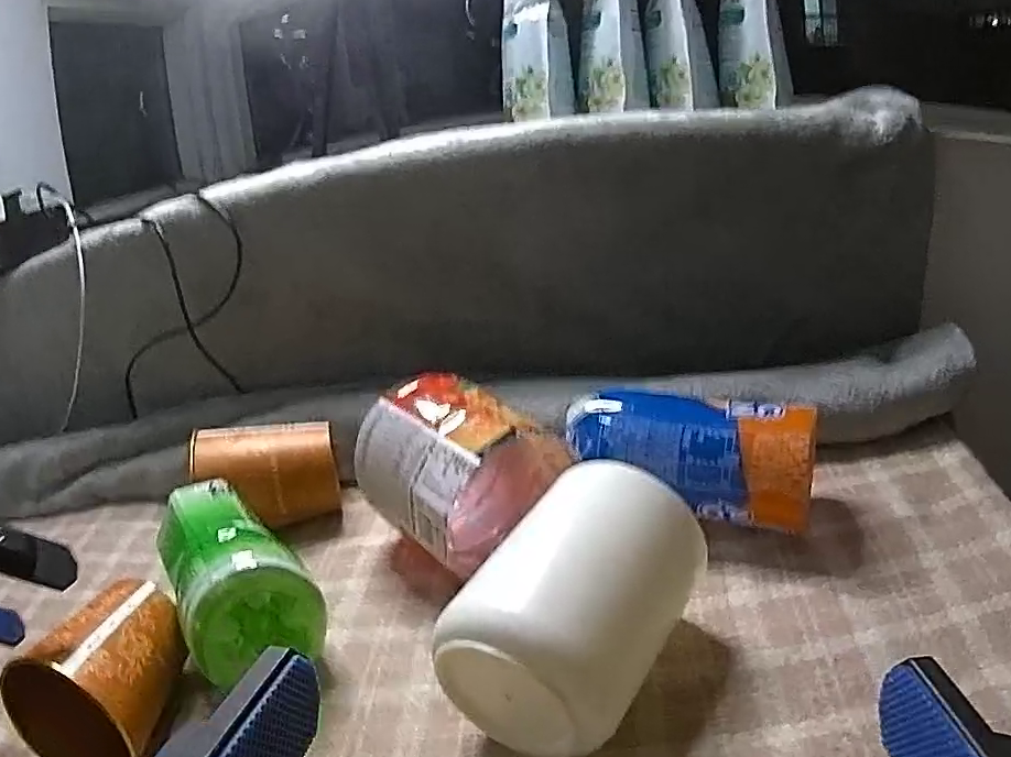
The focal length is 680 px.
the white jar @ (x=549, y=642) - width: 2.6 in
